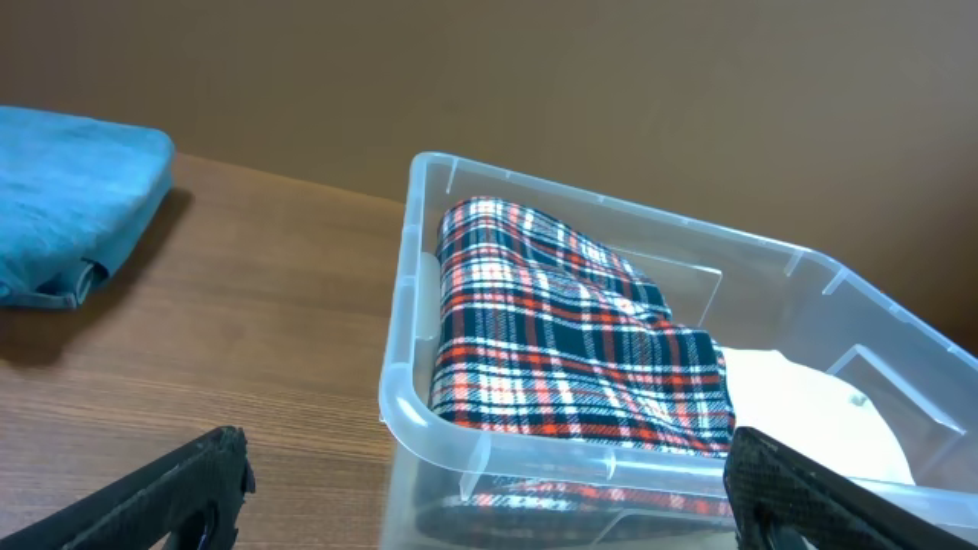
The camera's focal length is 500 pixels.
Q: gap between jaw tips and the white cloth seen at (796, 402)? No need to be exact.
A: 0.34 metres
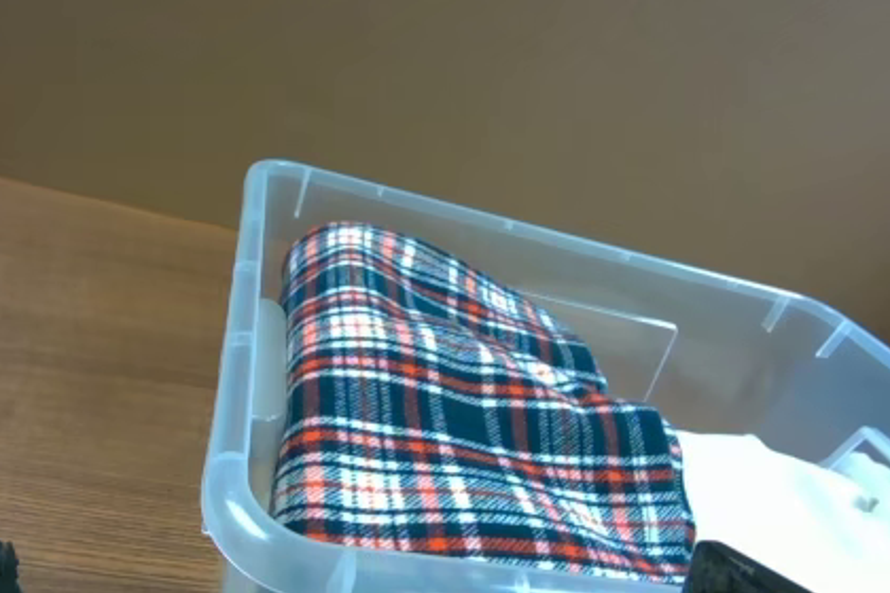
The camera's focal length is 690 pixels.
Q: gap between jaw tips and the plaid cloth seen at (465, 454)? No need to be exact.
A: 0.16 metres
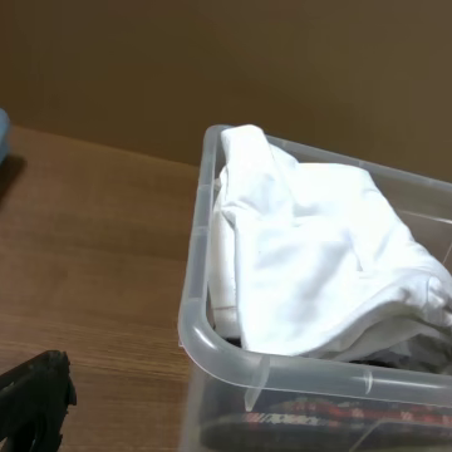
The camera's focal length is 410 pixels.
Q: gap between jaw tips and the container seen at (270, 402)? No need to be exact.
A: 0.08 metres
